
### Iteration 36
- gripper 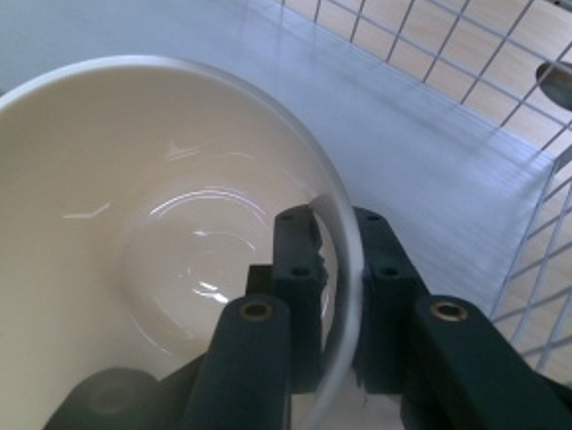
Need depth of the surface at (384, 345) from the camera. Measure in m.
About 0.080 metres
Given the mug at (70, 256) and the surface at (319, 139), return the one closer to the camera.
The mug at (70, 256)
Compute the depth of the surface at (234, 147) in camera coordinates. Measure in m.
About 0.153 metres
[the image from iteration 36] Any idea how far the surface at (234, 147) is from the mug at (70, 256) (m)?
About 0.074 metres

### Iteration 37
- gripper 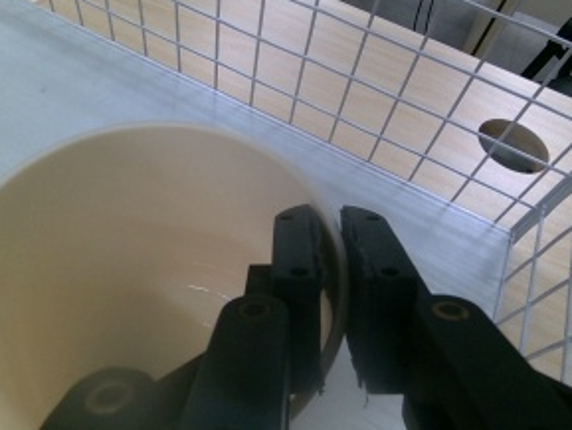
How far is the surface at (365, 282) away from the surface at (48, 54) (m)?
About 0.260 metres
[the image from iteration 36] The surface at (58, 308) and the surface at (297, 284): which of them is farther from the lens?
The surface at (58, 308)
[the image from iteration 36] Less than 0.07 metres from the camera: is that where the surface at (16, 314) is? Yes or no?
No

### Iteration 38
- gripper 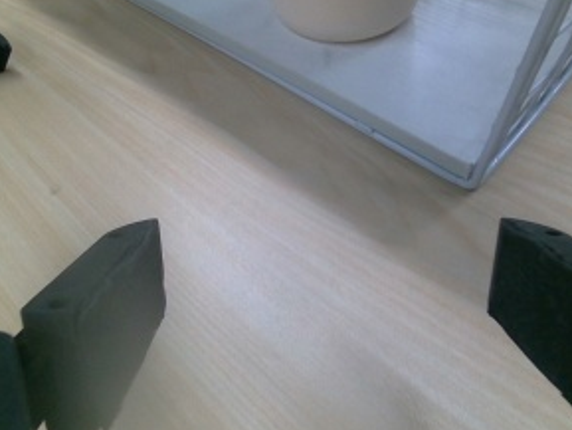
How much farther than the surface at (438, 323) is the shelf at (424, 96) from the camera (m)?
About 0.048 metres
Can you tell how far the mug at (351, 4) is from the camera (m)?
About 0.214 metres
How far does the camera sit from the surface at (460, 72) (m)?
About 0.216 metres
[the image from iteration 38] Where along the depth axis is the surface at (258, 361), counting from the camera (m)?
About 0.156 metres
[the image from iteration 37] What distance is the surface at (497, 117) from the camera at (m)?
About 0.305 metres
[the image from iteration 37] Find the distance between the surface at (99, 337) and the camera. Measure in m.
About 0.159 metres
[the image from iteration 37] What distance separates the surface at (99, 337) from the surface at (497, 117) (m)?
About 0.288 metres
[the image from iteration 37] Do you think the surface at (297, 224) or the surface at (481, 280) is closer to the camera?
The surface at (297, 224)
